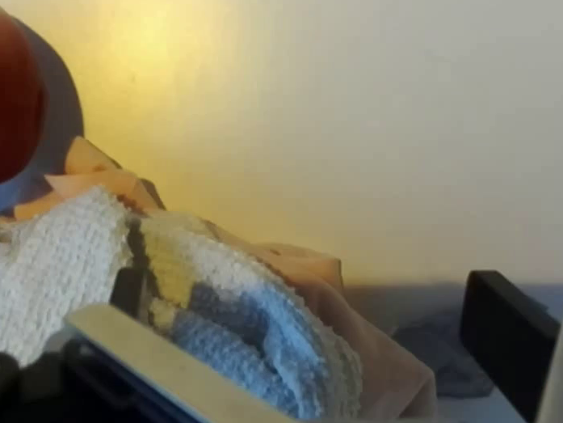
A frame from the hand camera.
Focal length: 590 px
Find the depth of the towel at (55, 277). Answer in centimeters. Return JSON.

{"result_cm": 20.5}

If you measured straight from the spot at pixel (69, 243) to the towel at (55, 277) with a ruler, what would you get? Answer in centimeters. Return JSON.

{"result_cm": 1.3}

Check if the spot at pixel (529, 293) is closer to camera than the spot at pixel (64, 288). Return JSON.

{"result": false}

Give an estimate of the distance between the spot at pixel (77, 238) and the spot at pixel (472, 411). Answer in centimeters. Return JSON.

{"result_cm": 18.0}

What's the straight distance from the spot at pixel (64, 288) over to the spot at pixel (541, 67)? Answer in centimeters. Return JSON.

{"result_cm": 20.4}

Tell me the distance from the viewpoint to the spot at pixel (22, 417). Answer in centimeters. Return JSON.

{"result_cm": 9.9}

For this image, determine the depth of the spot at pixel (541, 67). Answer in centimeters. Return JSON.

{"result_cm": 25.2}

